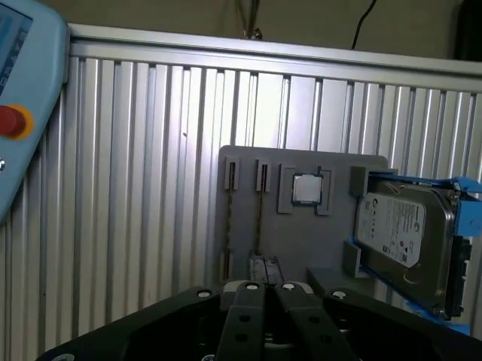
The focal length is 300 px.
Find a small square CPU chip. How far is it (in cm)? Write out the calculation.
Position in the image: (306, 189)
Endpoints: (306, 204), (307, 174)
Span in pixels = sqrt((307 - 306)^2 + (204 - 174)^2) = 30 px
Actual span: about 3.5 cm
Distance = focal length * actual span / span in pixels = 300 * 3.5 / 30 = 35.0 cm
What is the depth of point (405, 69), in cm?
36.2
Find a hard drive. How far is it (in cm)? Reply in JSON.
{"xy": [404, 232], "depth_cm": 27.0}
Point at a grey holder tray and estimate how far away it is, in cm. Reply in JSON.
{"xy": [301, 240], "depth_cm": 36.5}
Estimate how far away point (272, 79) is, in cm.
35.4
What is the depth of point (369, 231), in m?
0.329
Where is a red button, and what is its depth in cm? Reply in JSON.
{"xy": [14, 120], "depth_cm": 29.3}
